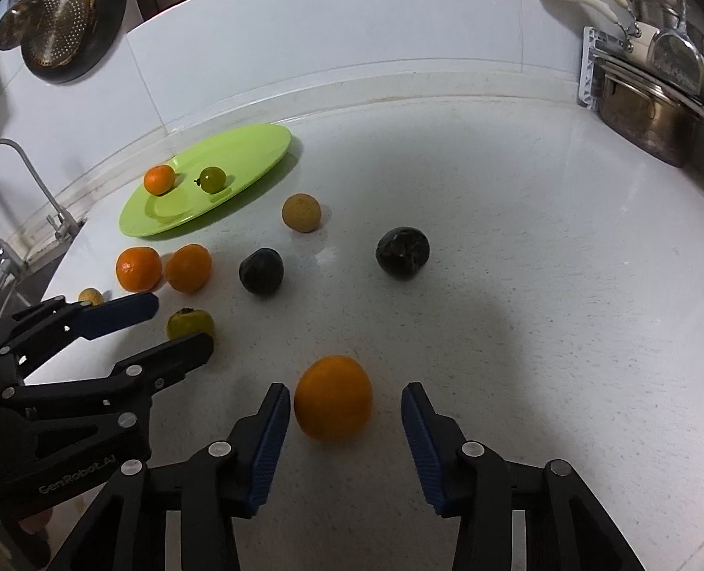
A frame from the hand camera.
Give the depth of the spot at (x=163, y=227) relative to the camera. Use inches.
9.0 inches
I'm checking: the spot at (x=395, y=173) further than 8 inches from the camera?
yes
Please estimate how far the spot at (x=184, y=419) lies from the spot at (x=163, y=227). Use inches.
6.7 inches
